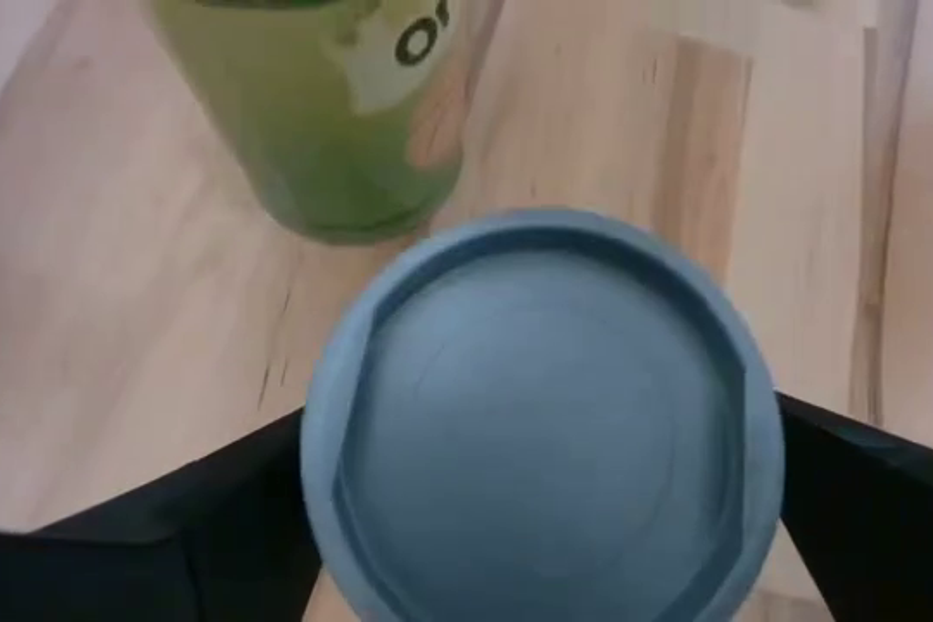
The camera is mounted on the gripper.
Operator: camera to the pale blue-grey-topped can at 541,429 distance pls
Report lengths in metres. Digits only.
Robot: 0.081
Operator: To get my fingers lined up with the pale blue-grey-topped can at 541,429, which way and how far do I move sideways? Report lengths in metres. Digits only. Count right as positive.
Robot: -0.006
